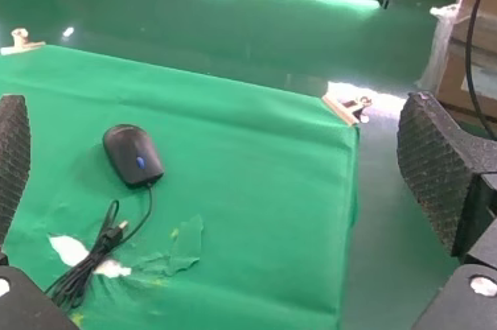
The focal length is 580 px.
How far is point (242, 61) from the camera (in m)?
2.478
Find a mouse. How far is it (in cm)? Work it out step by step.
Position in the image: (130, 147)
Edges: (112, 165), (153, 144)
Size in pixels = sqrt((153 - 112)^2 + (165 - 144)^2) = 46 px
Physical size ≈ 5.8 cm
Depth = focal length * physical size / size in pixels = 580 * 5.8 / 46 = 73.1 cm
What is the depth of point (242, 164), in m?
0.754
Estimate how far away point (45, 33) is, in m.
2.652
